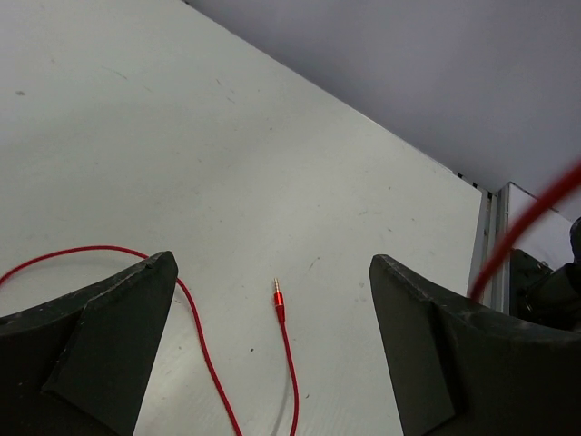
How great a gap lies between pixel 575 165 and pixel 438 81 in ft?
0.828

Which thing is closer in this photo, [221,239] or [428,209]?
[221,239]

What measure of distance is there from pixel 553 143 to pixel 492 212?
0.476ft

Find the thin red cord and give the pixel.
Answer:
(100,247)

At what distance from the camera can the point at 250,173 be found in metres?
0.372

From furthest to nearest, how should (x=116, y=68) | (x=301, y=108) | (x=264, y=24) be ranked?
(x=264, y=24)
(x=301, y=108)
(x=116, y=68)

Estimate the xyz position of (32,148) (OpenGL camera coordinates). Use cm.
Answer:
(-20.5, 5.9, -28.7)

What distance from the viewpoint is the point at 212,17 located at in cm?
69.2

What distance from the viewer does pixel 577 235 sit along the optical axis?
0.353 metres

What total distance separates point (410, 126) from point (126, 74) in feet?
1.530

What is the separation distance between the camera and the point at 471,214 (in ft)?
1.642

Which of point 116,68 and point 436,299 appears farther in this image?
point 116,68

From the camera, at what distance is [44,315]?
0.083 meters

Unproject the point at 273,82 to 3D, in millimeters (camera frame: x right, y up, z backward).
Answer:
(-15, 205, -523)

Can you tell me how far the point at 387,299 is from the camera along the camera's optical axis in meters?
0.126

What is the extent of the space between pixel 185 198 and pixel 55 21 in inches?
11.50

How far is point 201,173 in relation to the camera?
345 millimetres

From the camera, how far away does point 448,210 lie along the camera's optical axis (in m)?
0.482
